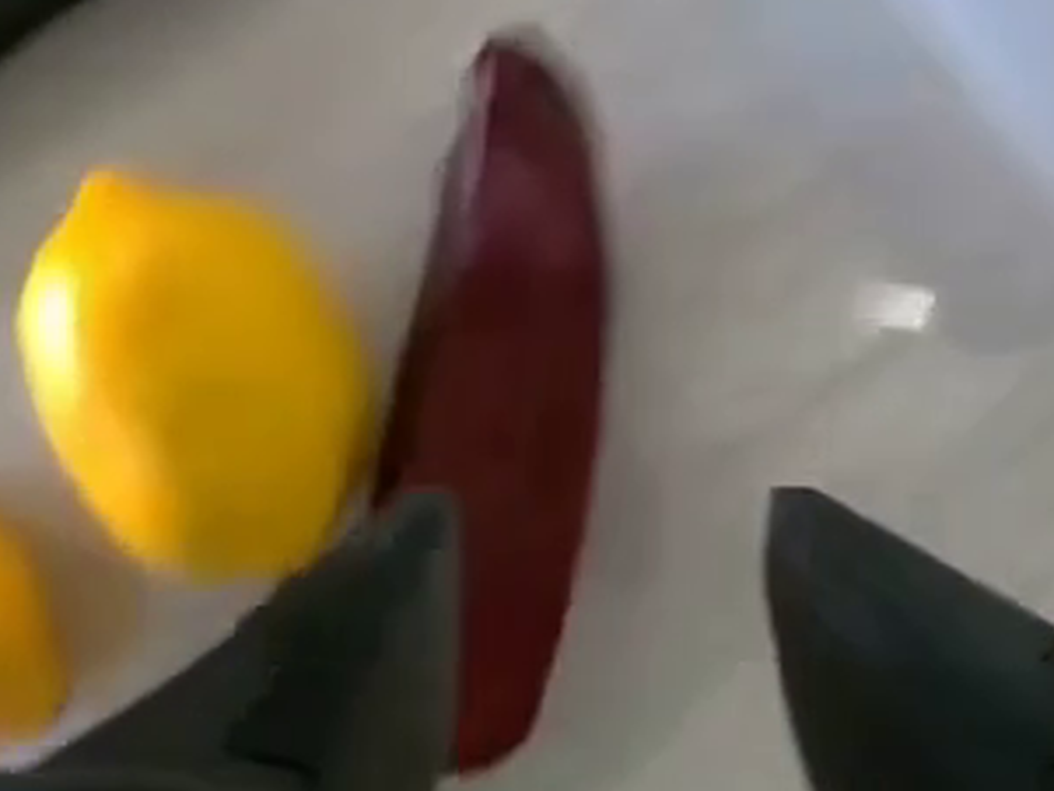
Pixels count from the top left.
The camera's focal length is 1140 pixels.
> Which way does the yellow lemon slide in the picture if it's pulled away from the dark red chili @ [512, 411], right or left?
Left
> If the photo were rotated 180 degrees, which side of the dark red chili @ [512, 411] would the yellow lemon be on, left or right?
Right
